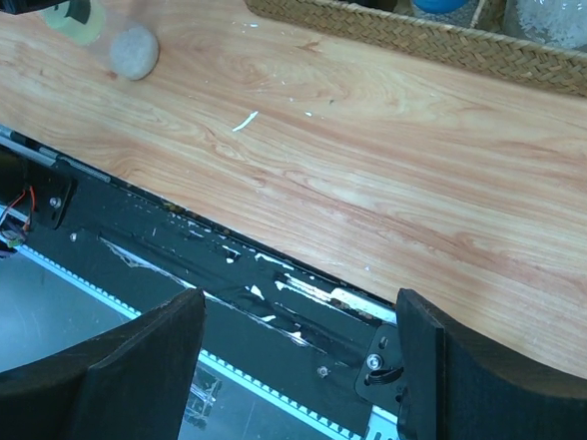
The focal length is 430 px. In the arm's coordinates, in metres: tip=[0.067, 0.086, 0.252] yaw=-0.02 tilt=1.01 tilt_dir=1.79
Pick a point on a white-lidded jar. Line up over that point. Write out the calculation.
White-lidded jar: pixel (116, 39)
Where the gripper would land: (407, 286)
Error right in the image: about -0.294 m
Error up in the image: about 0.260 m
Image right, in the arm's axes = (cos(yaw), sin(yaw)) = (cos(-0.02), sin(-0.02)) = (1.000, -0.020)
Image up, in the arm's axes = (-sin(yaw), cos(yaw)) = (0.020, 1.000)
Move = error right * image right + error up * image up = -0.294 * (1.000, -0.020) + 0.260 * (0.020, 1.000) = (-0.289, 0.266) m
New position = tip + move = (0.067, 0.086) + (-0.289, 0.266) = (-0.222, 0.352) m
Length of the move = sqrt((-0.289)^2 + 0.266^2) = 0.393 m
Already lined up (within 0.02 m)? 0.393 >= 0.02, so no
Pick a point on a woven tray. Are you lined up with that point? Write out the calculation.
Woven tray: pixel (562, 70)
Where the gripper would land: (407, 286)
Error right in the image: about 0.121 m
Error up in the image: about 0.156 m
Image right, in the arm's axes = (cos(yaw), sin(yaw)) = (cos(-0.02), sin(-0.02)) = (1.000, -0.020)
Image up, in the arm's axes = (-sin(yaw), cos(yaw)) = (0.020, 1.000)
Move = error right * image right + error up * image up = 0.121 * (1.000, -0.020) + 0.156 * (0.020, 1.000) = (0.124, 0.154) m
New position = tip + move = (0.067, 0.086) + (0.124, 0.154) = (0.191, 0.240) m
Length of the move = sqrt(0.124^2 + 0.154^2) = 0.198 m
Lined up (within 0.02 m)? 0.198 >= 0.02, so no
